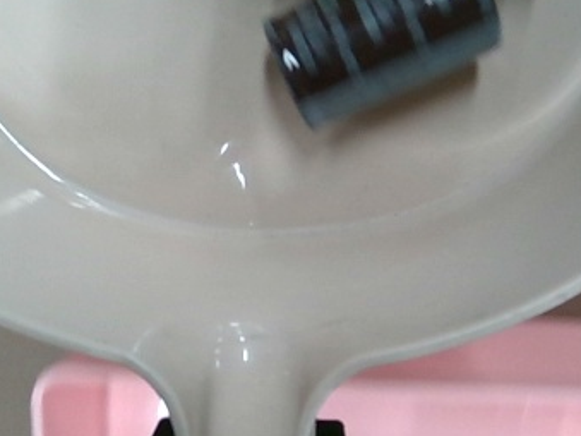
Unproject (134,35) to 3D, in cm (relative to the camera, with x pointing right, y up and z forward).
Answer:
(-4.5, 5.3, 19.3)

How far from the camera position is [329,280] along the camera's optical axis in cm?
17.7

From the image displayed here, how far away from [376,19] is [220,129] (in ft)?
0.178

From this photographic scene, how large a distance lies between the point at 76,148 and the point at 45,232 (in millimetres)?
32

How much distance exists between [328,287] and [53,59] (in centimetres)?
10.3

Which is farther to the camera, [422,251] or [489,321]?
[422,251]

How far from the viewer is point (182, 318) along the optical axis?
161mm

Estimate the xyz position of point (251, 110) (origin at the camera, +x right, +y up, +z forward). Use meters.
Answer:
(-0.012, 0.031, 0.196)

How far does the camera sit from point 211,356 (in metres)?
0.151

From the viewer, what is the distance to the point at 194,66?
194 millimetres

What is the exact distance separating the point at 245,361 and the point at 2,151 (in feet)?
0.312

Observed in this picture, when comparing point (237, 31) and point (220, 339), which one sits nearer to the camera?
point (220, 339)

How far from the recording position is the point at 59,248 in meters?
0.170

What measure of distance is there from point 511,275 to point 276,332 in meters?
0.057

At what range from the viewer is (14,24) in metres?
0.192

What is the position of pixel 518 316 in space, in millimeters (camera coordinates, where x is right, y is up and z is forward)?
(50, -22, 146)

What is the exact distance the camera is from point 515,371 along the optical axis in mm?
302

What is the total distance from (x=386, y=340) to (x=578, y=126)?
0.262ft

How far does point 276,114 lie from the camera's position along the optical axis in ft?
0.640

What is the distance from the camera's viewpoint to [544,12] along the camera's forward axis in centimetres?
18.2

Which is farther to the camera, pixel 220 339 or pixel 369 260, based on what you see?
pixel 369 260
